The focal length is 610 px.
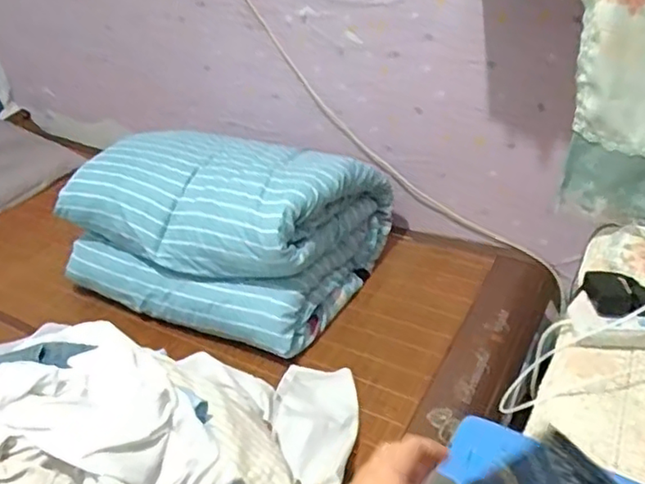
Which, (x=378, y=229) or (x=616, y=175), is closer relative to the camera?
(x=616, y=175)

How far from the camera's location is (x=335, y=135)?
1658 millimetres

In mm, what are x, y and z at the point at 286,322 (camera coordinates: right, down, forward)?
(-75, 166, 1262)

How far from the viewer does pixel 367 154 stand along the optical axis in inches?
62.89

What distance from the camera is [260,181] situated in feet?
4.195

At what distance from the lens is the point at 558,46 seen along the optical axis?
1271 millimetres

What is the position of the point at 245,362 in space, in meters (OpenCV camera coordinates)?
(-0.164, 0.259, 1.320)

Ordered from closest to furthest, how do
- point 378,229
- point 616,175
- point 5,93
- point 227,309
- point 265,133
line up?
point 616,175
point 227,309
point 378,229
point 265,133
point 5,93

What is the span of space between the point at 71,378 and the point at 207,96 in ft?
3.849

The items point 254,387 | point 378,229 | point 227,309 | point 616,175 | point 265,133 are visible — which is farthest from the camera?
point 265,133

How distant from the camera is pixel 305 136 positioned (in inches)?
67.18

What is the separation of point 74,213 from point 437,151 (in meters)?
0.883

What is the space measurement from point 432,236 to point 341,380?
0.553 m

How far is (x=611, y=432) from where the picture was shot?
0.747 metres

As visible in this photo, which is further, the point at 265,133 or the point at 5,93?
the point at 5,93

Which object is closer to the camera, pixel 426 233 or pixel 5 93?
pixel 426 233

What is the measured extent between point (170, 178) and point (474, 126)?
71.8cm

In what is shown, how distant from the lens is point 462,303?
1.431 m

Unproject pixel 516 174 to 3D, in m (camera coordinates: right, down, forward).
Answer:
(0.461, -0.160, 1.458)

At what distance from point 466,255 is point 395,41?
0.555 meters

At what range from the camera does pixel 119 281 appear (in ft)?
4.777

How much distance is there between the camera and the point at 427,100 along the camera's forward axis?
146.3 cm

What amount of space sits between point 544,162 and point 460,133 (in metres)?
0.208
